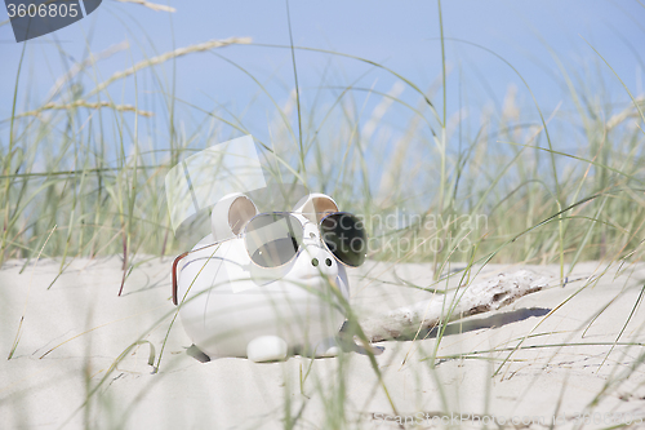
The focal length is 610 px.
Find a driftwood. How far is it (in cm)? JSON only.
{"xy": [454, 305], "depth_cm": 64.6}
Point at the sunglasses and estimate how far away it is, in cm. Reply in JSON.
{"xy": [289, 240], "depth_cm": 61.3}
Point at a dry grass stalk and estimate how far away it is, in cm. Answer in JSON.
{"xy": [89, 106], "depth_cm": 96.2}
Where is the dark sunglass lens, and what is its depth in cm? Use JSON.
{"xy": [272, 239], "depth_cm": 61.0}
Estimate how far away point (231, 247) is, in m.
0.62
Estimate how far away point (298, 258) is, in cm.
60.7
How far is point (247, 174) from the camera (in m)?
0.78
